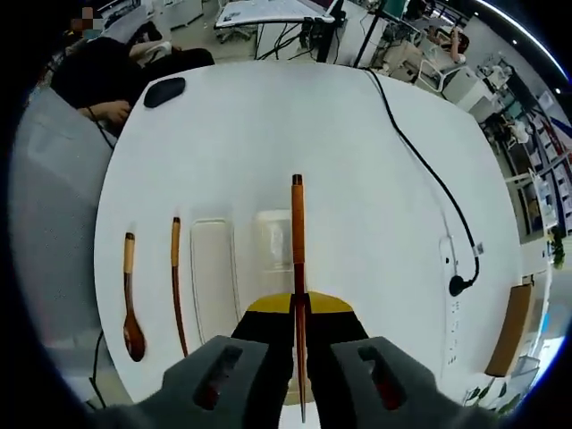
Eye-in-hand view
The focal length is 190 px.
Weighing the black mouse located at (164,91) against the brown chopstick located at (297,234) for camera distance, the nearer is the brown chopstick.
From the lens, the spot at pixel (268,95) is about 12 inches away.
The distance of the brown chopstick located at (297,234) from the black mouse located at (164,91) is about 15 inches.
The direct distance between the pale cutlery case located at (213,278) and the white power strip located at (450,268) works out to 14 inches.
The distance of the spot at pixel (262,249) from the spot at pixel (366,256) is about 5 inches.
Seen from the camera, the pale cutlery case located at (213,278) lies at a depth of 7 inches.
The distance between the lens and the white power strip located at (450,268) is 9 inches.
